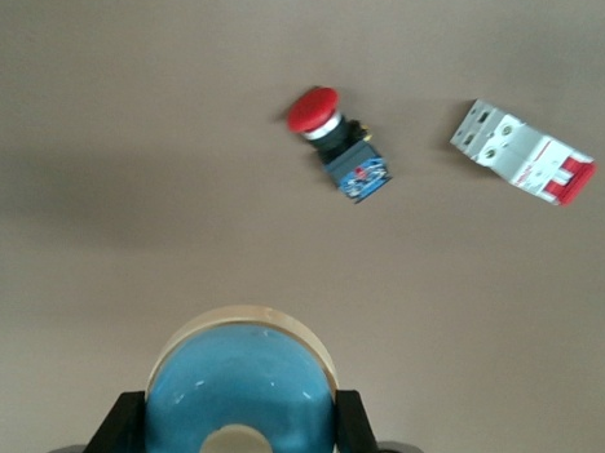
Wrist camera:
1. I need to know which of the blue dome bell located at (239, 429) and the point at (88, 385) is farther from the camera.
The point at (88, 385) is farther.
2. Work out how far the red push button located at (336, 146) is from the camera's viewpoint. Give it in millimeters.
It's 334 mm away.
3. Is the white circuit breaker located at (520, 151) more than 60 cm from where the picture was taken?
nope
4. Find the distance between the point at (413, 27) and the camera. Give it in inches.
Estimated at 13.1 in.
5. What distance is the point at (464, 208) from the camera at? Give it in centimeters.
The point at (464, 208) sits about 41.0 cm away.
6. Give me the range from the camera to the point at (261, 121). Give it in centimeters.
It's 34.5 cm away.
